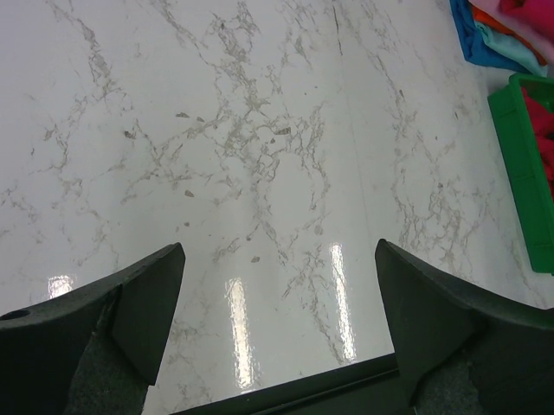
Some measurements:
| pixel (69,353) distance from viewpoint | 0.069 m. |
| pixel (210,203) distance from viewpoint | 0.379 m. |
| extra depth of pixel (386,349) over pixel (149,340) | 0.331 m. |
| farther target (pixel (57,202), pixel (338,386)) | Pixel (338,386). |
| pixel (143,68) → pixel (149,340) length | 0.350 m. |
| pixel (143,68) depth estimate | 0.375 m. |
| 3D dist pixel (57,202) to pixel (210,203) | 0.146 m. |
